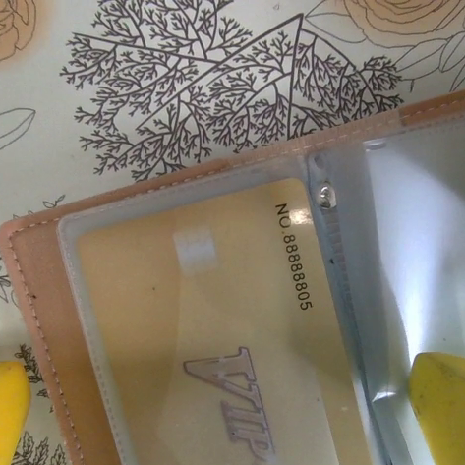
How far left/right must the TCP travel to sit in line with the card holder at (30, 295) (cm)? left by 4.7cm
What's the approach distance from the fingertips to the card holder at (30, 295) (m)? 0.011m
